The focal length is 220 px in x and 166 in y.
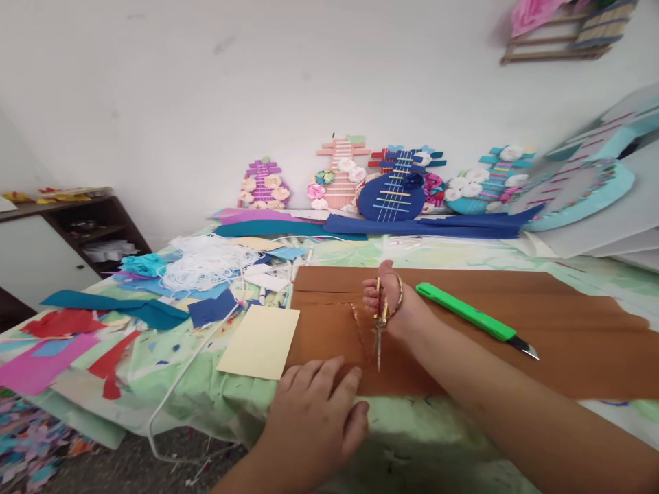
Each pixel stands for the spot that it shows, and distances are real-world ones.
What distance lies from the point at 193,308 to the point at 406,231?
0.595 meters

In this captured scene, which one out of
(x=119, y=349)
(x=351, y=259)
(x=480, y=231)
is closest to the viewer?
(x=119, y=349)

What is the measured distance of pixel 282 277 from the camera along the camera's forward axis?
0.436 metres

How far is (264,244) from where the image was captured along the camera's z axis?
21.86 inches

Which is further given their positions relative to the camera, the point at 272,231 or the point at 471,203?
the point at 471,203

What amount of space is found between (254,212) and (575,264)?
0.862 m

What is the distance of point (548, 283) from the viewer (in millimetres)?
456

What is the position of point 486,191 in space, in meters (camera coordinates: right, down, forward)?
(0.545, -0.257, 0.812)

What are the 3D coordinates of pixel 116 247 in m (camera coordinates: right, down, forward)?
(-1.310, 0.005, 1.208)

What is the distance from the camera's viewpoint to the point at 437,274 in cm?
47.5

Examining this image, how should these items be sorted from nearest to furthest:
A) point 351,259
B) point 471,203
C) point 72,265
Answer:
point 351,259 → point 471,203 → point 72,265

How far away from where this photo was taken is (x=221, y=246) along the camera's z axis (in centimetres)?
50.8

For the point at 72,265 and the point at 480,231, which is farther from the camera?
the point at 72,265

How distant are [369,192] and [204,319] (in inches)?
25.31

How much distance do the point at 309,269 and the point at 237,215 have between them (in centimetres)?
46.6

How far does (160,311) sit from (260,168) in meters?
0.777

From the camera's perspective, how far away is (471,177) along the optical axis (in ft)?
2.643

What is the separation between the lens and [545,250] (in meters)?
0.544

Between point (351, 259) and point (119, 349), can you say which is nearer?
point (119, 349)

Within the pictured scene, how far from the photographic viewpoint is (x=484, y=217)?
0.703 m

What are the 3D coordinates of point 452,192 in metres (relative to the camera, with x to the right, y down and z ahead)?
(0.436, -0.259, 0.824)

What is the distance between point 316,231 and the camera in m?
0.653

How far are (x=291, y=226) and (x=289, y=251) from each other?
0.167 meters
